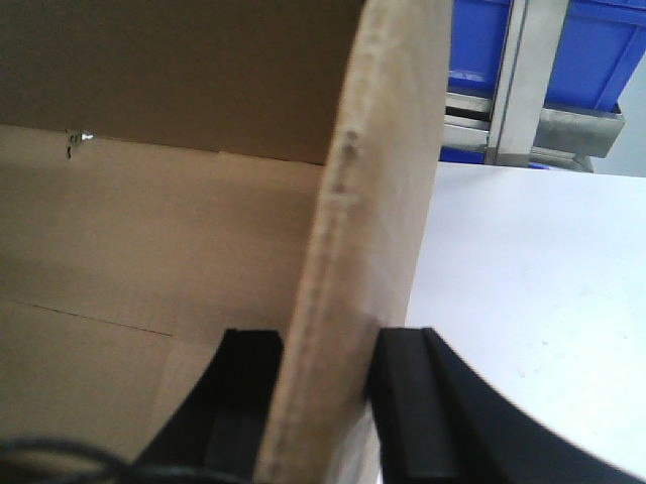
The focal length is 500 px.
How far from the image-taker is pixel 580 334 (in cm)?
54.4

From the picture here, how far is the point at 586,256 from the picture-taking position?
626 millimetres

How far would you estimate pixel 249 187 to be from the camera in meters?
0.361

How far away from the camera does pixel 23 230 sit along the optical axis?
0.379 m

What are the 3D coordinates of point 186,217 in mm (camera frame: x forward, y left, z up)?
(360, 98, 6)

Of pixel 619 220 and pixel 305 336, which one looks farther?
pixel 619 220

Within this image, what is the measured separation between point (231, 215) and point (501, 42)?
0.569m

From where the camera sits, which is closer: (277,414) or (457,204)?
(277,414)

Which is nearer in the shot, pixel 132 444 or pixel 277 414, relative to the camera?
pixel 277 414

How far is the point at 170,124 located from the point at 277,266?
0.120 metres

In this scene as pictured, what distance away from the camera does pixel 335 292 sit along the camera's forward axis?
0.072 metres

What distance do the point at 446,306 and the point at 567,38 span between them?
43.7 cm

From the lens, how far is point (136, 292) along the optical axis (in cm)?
34.8

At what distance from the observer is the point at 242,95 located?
276 mm

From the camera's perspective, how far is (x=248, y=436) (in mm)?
82

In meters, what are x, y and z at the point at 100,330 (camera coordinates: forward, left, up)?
(0.345, 0.153, -0.073)

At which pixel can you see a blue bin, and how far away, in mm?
(596, 51), 724 mm

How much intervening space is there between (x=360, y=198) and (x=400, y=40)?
2.8cm
